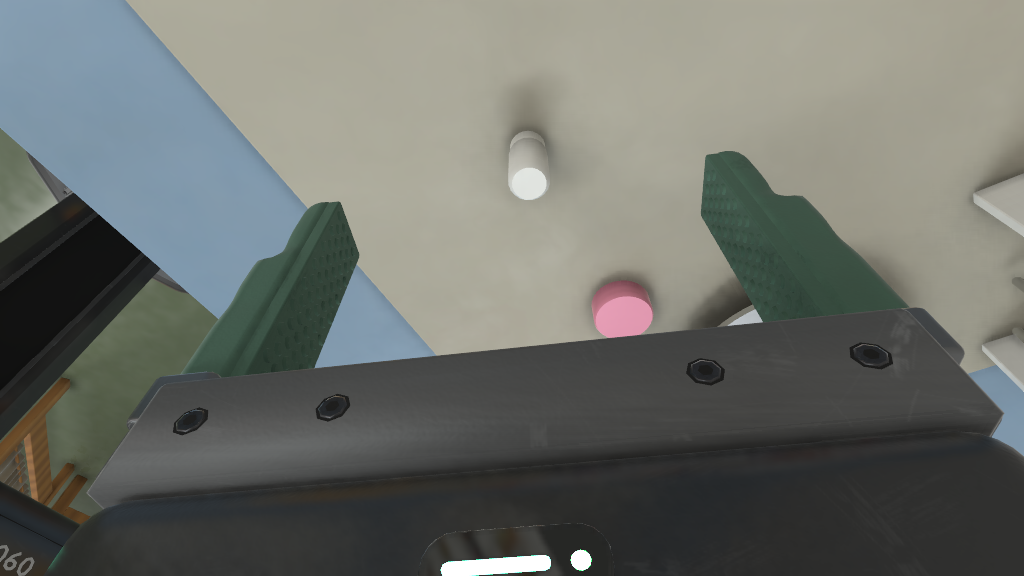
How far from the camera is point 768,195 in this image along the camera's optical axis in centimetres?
12.8

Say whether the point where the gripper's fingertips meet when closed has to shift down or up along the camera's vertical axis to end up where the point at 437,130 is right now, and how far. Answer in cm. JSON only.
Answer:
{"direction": "up", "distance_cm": 6.7}

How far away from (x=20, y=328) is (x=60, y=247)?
0.134 metres

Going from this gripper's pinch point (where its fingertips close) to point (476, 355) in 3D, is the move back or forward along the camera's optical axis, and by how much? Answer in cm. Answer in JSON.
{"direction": "back", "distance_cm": 8.3}

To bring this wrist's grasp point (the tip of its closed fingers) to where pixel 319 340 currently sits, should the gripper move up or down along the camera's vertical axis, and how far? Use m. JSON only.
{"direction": "down", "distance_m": 0.037}

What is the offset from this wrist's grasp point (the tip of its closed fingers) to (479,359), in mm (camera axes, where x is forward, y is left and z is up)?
(-84, 8, -34)

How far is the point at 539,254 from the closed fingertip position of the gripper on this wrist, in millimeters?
201

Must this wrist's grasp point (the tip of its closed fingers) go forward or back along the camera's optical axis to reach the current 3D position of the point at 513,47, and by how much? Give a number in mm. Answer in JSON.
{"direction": "forward", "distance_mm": 123}

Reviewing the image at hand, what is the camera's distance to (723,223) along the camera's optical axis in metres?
0.143

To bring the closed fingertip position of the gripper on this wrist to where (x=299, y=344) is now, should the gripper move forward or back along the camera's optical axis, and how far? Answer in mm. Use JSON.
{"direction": "back", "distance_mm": 37}

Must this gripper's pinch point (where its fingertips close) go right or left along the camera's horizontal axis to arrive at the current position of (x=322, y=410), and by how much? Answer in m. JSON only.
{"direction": "left", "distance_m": 0.029}

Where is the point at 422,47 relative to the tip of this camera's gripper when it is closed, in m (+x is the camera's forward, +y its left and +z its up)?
(0.124, 0.050, 0.103)

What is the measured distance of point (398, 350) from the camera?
427mm

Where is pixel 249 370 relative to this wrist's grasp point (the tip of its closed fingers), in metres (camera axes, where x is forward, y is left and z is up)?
(-0.058, 0.054, -0.040)

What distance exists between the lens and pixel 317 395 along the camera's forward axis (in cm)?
7.7

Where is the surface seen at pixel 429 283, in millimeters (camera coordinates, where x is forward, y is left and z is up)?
(378, 58, 3)

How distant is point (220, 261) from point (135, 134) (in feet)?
0.308

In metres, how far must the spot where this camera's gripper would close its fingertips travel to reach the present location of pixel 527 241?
0.195

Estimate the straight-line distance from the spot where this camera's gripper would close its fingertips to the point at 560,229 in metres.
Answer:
0.192

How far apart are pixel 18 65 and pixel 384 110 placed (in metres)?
0.203
